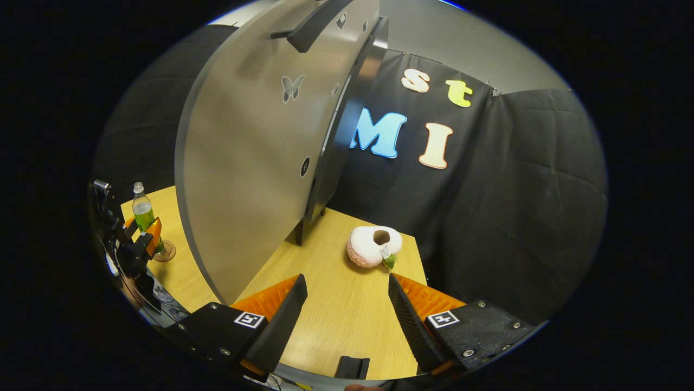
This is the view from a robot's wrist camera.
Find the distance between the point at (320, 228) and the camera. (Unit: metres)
0.608
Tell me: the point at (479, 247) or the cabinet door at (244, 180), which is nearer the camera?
cabinet door at (244, 180)
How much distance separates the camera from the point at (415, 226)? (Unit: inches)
35.6
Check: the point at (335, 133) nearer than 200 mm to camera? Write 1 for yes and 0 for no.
0
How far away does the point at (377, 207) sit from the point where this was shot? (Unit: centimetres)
90.9
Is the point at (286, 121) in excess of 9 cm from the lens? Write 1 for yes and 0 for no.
1
